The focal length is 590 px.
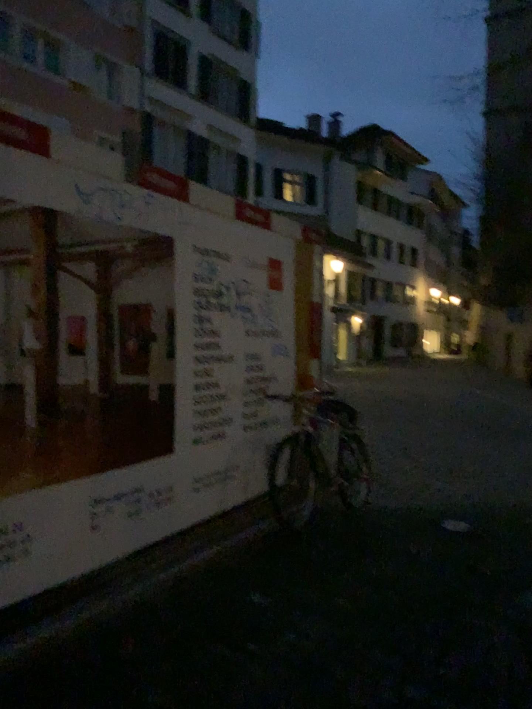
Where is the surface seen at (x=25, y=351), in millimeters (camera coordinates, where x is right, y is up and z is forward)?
(-1049, -22, 2566)

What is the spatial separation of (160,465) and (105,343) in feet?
2.70

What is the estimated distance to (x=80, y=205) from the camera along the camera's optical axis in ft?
9.38

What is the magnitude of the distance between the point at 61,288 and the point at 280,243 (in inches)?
81.5

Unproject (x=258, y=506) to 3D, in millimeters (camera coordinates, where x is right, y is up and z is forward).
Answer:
(-53, -1192, 4371)

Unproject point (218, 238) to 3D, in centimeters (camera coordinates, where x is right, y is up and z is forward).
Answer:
(-30, 72, 387)

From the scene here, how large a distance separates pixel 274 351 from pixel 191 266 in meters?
1.12

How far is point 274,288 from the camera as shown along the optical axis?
4453mm

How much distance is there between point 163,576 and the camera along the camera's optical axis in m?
3.17

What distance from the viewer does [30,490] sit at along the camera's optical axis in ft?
8.63

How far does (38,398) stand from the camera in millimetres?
2656

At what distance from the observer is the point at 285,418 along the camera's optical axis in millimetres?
4633

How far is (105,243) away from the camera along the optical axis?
3.06 m

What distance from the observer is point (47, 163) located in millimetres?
2719

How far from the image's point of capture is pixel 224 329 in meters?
3.98

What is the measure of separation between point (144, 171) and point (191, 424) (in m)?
1.54
